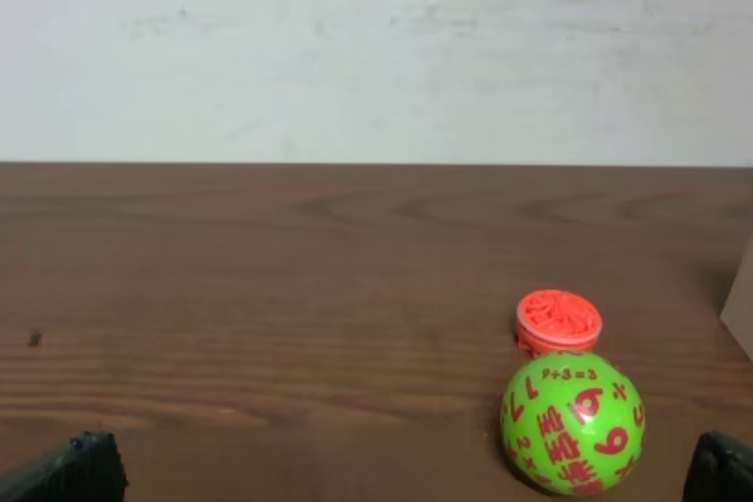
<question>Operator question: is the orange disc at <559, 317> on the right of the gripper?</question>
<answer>Yes</answer>
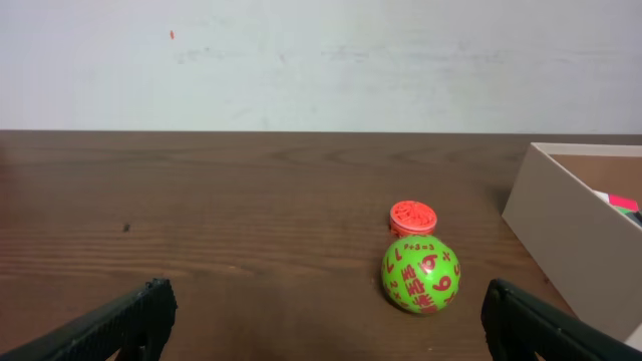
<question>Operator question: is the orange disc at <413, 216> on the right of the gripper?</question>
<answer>Yes</answer>
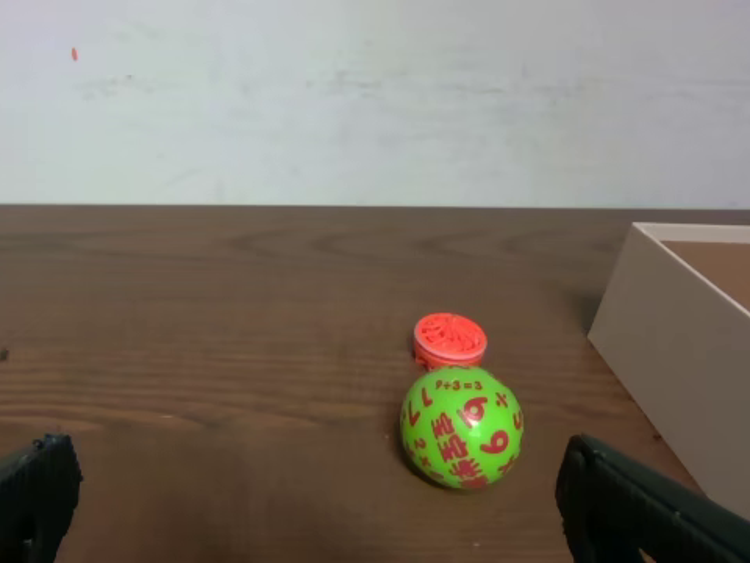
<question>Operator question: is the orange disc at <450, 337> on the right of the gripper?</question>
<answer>Yes</answer>
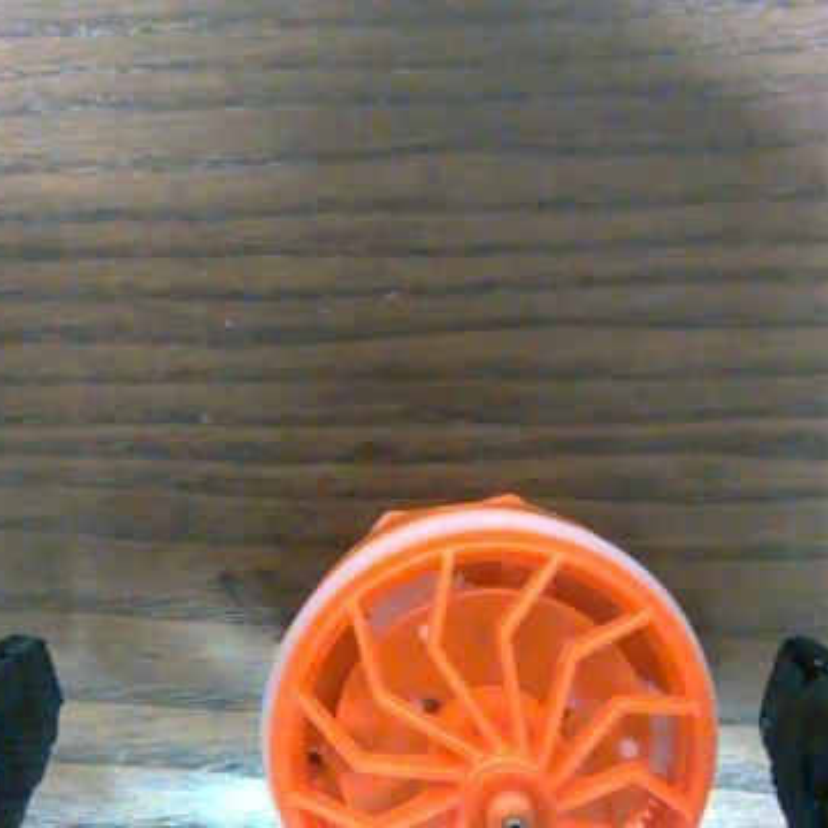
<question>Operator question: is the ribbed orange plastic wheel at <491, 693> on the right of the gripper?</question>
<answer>Yes</answer>
